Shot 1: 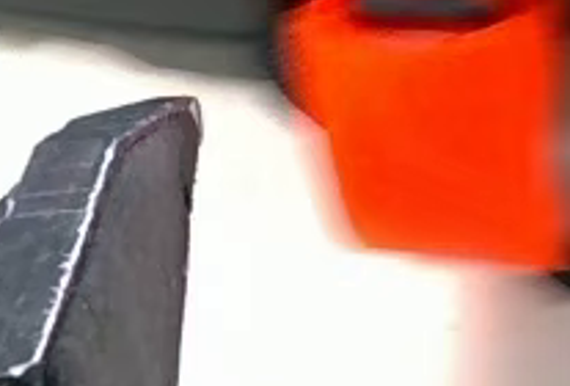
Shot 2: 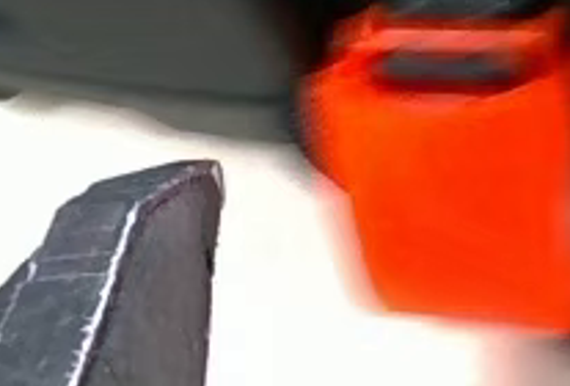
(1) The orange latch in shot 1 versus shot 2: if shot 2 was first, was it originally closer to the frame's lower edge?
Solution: Yes.
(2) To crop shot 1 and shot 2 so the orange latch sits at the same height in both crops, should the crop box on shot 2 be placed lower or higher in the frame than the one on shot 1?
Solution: Lower.
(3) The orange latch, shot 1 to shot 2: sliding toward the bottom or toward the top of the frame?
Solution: Toward the bottom.
